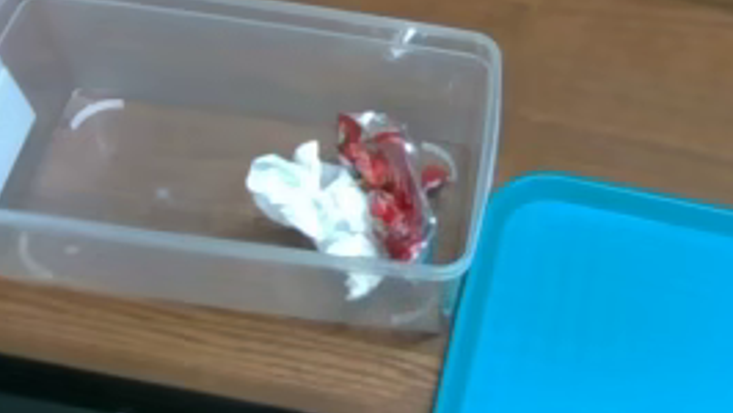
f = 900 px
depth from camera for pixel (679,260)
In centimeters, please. 59.6 centimeters
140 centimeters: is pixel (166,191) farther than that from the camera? nope
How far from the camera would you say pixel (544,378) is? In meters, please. 0.551 meters
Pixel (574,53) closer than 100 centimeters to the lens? yep
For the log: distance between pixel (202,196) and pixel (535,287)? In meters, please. 0.233 meters
